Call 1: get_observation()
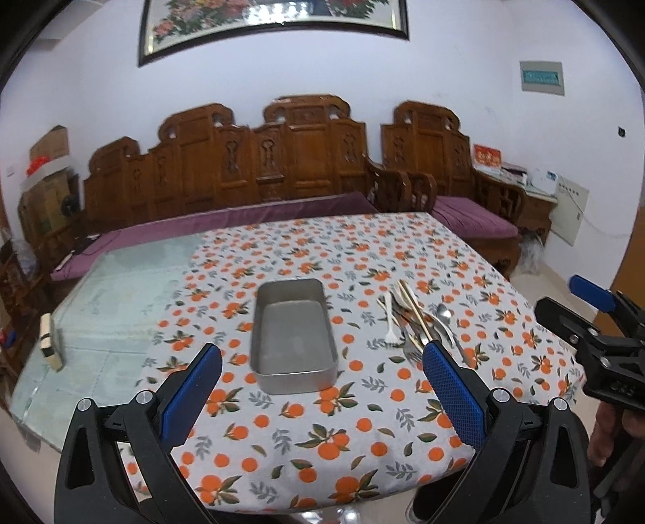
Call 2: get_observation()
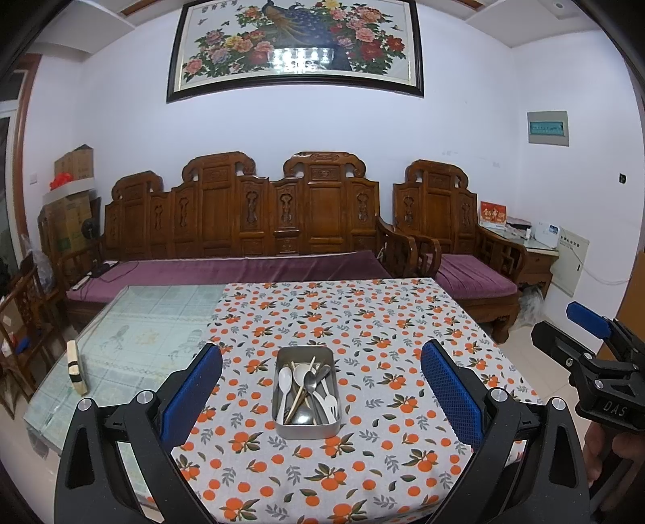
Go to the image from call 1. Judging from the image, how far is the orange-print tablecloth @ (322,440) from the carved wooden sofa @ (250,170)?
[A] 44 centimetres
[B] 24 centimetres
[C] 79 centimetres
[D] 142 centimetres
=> [D]
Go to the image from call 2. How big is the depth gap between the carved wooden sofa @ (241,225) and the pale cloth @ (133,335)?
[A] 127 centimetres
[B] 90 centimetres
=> [B]
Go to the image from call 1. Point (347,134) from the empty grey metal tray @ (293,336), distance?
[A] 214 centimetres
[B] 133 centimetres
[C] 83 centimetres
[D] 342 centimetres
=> [B]
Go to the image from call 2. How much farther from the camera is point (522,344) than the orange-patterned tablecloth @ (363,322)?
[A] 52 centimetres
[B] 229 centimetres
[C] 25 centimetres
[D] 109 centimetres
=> [A]
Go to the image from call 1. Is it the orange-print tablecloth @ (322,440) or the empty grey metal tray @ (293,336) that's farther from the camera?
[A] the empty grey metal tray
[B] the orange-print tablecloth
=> [A]
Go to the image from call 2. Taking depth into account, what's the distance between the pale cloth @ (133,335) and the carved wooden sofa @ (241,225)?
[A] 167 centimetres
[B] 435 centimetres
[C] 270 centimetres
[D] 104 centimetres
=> [D]
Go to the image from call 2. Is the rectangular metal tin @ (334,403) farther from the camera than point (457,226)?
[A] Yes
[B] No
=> [B]
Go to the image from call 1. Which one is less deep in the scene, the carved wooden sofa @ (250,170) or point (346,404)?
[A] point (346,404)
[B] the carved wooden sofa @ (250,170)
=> [A]
